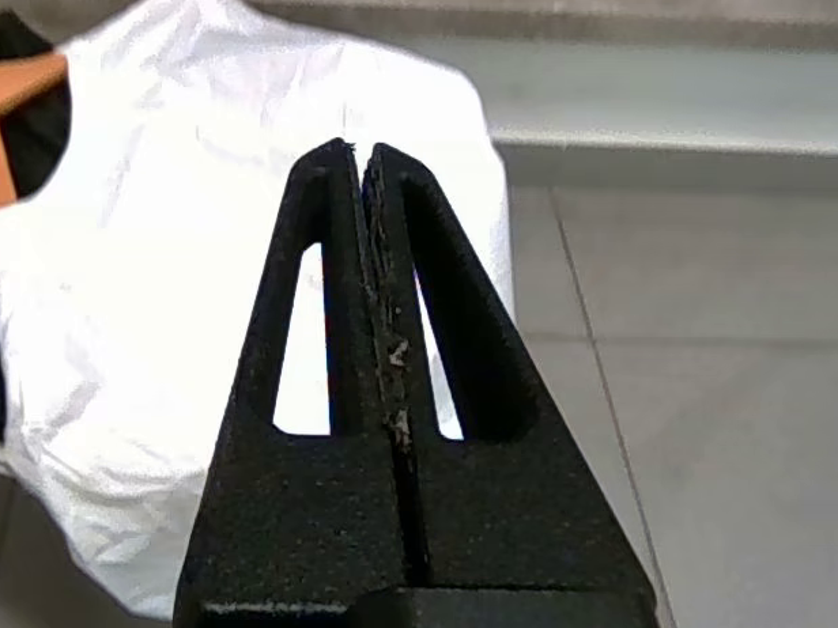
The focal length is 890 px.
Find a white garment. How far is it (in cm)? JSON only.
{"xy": [218, 89], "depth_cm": 65.5}
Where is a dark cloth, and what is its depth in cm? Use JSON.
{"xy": [37, 125], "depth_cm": 65.7}
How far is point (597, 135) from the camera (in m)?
1.056
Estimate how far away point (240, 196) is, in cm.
59.5
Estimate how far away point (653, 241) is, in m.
1.043
